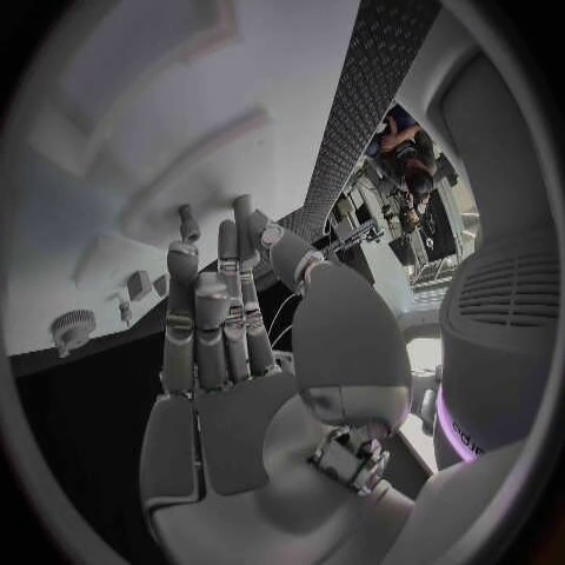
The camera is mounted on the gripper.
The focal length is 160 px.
### which is nearer, the surface at (x=352, y=245) or the surface at (x=331, y=178)
Tell me briefly.
Looks like the surface at (x=331, y=178).

### what is distance of the surface at (x=292, y=225) to the camera
[cm] A rough figure will do. Tell me briefly.
30 centimetres.

### how far the surface at (x=331, y=178) from the surface at (x=292, y=225)
[cm] A rough figure will do. Tell me briefly.
Around 11 centimetres.

### Where along the depth axis is the surface at (x=155, y=186), counting from the camera in cm? A rough figure will do. Tell me briefly.
Around 7 centimetres.

### Depth estimate for the surface at (x=403, y=312), please. [cm] A rough figure will do. Tell me briefly.
303 centimetres or so.

### Distance of the surface at (x=152, y=220) relative to the surface at (x=194, y=141) in cm? A rough figure will do. Tell me briefly.
~5 centimetres

